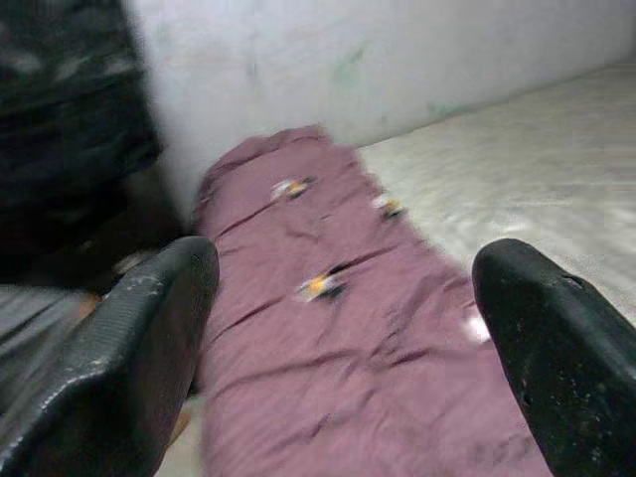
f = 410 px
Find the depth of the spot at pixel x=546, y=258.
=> About 84 mm from the camera.
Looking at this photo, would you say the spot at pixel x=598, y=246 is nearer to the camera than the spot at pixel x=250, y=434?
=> Nope
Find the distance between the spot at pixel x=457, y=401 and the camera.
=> Close to 455 mm.
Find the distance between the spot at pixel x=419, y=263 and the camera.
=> Estimated at 700 mm.
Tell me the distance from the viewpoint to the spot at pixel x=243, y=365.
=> Estimated at 627 mm.
